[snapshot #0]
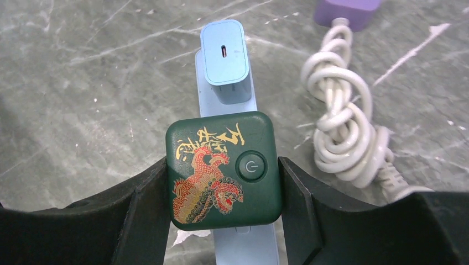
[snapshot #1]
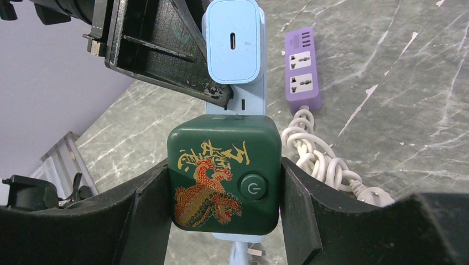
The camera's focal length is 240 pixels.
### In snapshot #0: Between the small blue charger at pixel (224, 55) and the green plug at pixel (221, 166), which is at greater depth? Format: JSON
{"value": "small blue charger"}

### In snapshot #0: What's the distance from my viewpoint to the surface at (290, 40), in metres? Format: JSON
{"value_m": 0.230}

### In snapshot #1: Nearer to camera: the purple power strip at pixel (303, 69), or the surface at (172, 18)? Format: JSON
{"value": "surface at (172, 18)"}

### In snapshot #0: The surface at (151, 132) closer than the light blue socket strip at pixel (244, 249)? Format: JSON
{"value": false}

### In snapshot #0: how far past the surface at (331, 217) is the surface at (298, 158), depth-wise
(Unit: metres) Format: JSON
{"value_m": 0.149}

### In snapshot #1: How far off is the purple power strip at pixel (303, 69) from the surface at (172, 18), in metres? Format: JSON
{"value_m": 0.265}

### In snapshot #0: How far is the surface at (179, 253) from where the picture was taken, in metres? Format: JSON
{"value_m": 0.200}

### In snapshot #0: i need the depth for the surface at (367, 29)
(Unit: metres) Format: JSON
{"value_m": 0.231}

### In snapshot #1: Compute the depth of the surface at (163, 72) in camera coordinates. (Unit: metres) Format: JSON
{"value_m": 0.168}

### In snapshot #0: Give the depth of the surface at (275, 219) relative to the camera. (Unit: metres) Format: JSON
{"value_m": 0.116}

